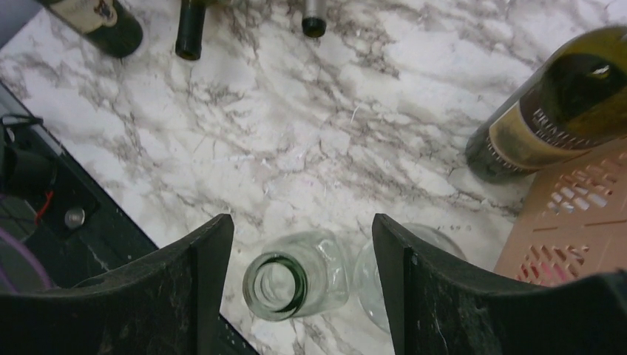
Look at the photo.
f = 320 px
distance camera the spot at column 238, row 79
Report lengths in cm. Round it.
46 cm.
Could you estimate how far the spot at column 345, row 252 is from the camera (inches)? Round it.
15 in.
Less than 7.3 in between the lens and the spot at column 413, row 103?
No.
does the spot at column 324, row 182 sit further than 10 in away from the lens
Yes.
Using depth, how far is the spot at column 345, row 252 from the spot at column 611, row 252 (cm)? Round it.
24 cm.
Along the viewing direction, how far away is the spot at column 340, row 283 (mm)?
378 mm.
